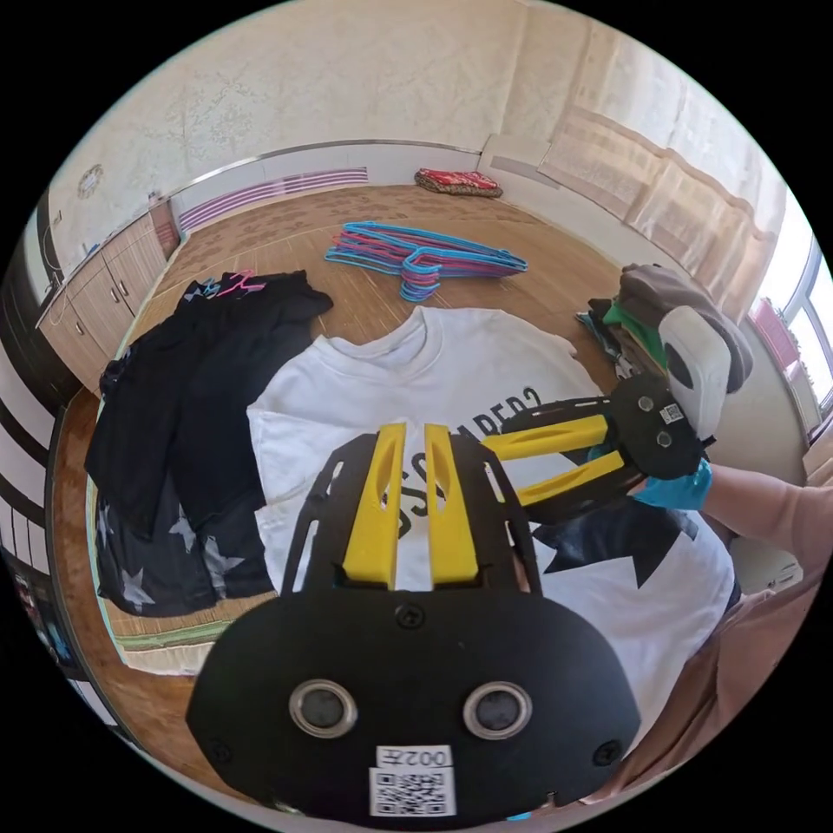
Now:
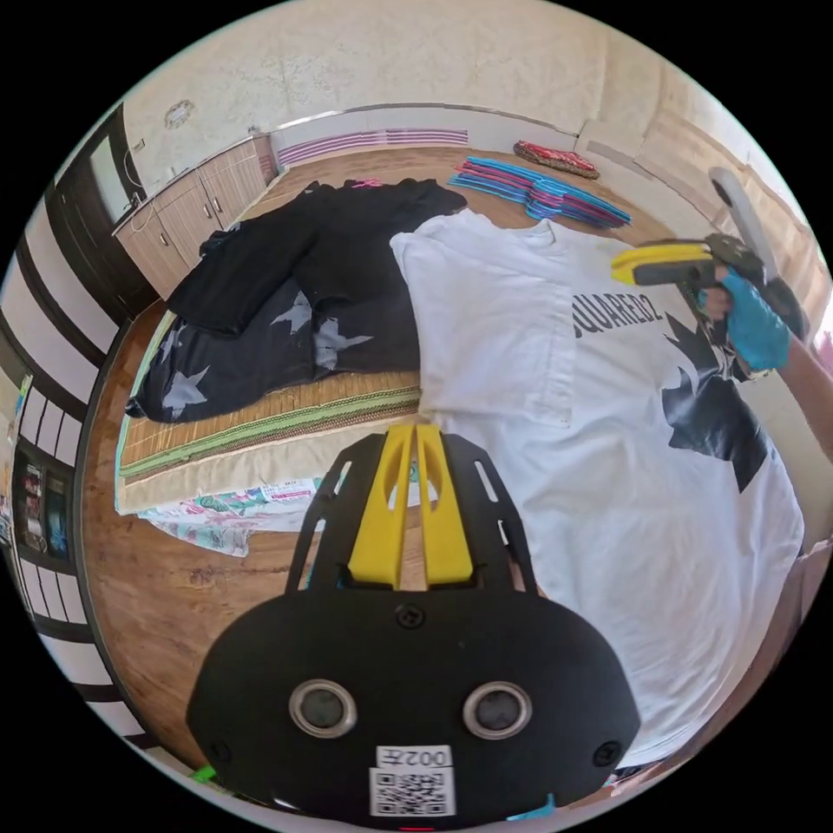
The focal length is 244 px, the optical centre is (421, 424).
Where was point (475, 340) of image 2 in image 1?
hidden
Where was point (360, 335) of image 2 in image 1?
[235, 556]
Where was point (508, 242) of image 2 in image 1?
[363, 375]
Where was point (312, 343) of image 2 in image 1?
[204, 565]
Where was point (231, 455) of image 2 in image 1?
[191, 647]
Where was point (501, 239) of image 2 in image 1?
[355, 372]
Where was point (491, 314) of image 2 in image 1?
hidden
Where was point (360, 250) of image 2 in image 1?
[218, 431]
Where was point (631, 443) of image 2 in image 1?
hidden
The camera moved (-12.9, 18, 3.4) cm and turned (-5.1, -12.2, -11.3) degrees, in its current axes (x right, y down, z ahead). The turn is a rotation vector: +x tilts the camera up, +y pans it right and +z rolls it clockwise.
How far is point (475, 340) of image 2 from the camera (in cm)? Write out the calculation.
In image 1: hidden, so can't triangulate
Estimated depth ≈ 21.9 cm
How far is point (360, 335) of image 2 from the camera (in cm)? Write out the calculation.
In image 1: (235, 556)
Lens distortion: too large to triangulate
Estimated depth ≈ 22.9 cm
